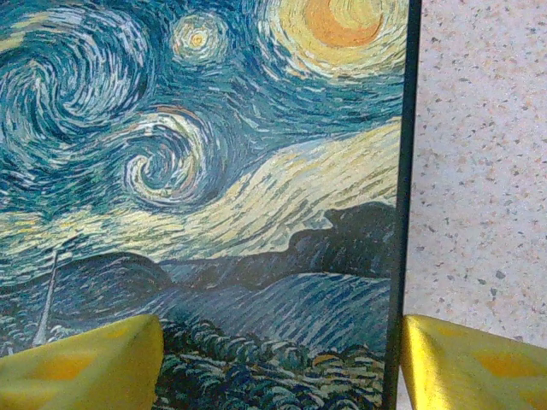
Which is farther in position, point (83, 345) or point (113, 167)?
point (113, 167)

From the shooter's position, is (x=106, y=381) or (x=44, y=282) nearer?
(x=106, y=381)

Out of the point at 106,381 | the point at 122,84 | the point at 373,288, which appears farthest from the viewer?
the point at 122,84

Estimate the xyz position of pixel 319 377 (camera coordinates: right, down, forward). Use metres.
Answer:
(0.012, 0.045, 0.088)

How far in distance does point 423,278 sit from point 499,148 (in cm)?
8.0

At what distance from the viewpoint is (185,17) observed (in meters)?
0.117

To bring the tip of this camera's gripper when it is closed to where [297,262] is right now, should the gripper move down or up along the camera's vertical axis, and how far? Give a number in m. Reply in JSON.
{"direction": "up", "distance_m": 0.019}

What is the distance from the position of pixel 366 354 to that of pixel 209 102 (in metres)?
0.088

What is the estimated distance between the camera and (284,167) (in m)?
0.101

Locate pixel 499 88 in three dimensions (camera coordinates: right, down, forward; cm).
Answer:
(12.2, -6.5, 18.0)

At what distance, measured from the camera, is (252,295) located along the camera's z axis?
95mm

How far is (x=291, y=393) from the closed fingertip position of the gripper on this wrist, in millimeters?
16

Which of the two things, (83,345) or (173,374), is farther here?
(173,374)

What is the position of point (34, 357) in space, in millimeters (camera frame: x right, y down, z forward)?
(-50, 31, 68)

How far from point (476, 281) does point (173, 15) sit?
0.581 ft

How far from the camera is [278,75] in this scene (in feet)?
0.351

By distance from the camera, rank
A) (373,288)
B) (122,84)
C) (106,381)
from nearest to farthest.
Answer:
(106,381) < (373,288) < (122,84)

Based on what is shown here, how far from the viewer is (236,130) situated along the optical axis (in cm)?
10.5

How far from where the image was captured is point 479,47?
18.6 centimetres

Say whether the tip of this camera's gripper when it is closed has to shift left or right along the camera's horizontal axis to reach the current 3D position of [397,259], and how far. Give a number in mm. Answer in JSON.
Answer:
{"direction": "right", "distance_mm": 32}

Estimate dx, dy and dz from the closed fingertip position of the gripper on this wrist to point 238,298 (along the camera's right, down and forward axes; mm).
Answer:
(-12, -9, 2)

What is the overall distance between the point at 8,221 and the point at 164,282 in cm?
6.1

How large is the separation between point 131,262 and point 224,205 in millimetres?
34

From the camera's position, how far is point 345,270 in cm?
9.2

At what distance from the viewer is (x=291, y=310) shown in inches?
3.63

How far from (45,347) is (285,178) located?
72 millimetres

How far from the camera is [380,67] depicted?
10.2 cm
